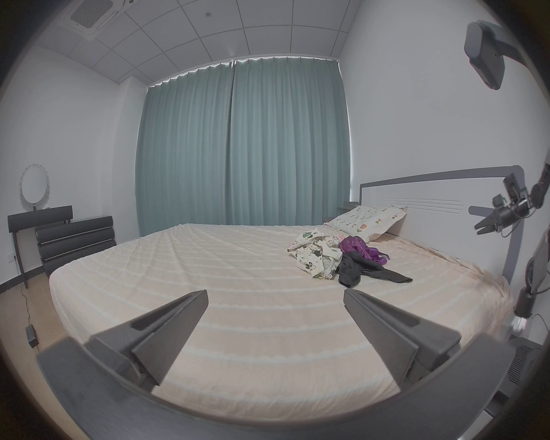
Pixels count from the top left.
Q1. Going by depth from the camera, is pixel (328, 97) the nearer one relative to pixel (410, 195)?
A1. No

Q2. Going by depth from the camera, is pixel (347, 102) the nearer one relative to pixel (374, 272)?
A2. No

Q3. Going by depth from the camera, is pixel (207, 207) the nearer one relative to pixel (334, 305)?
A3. No

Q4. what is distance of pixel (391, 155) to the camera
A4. Approximately 95.1cm

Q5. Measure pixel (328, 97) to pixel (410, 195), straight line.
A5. Approximately 174.1cm

